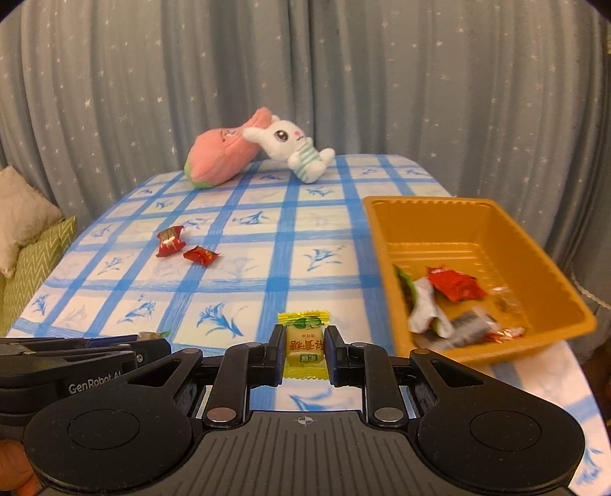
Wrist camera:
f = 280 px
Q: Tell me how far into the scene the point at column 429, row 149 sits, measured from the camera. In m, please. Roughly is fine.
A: About 0.80 metres.
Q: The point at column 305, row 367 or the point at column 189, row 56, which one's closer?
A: The point at column 305, row 367.
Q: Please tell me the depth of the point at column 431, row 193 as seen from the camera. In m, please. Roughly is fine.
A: About 0.53 metres.
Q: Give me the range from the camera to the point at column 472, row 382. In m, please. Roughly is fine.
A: About 0.07 metres.
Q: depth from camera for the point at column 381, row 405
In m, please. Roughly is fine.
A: About 0.06 metres.
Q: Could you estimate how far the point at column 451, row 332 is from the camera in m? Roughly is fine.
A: About 0.23 metres.
